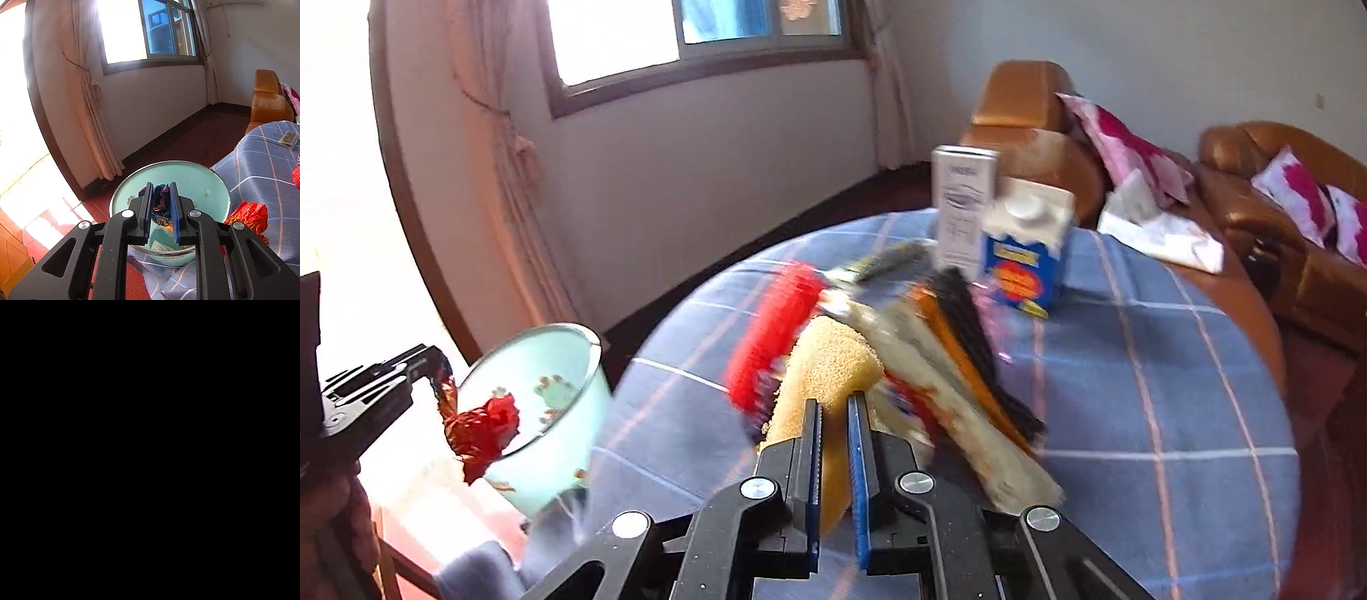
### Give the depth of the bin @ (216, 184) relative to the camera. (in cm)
Around 25.7 cm.

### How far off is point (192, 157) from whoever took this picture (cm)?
Around 132.3 cm.

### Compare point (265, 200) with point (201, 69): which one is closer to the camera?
Point (265, 200).

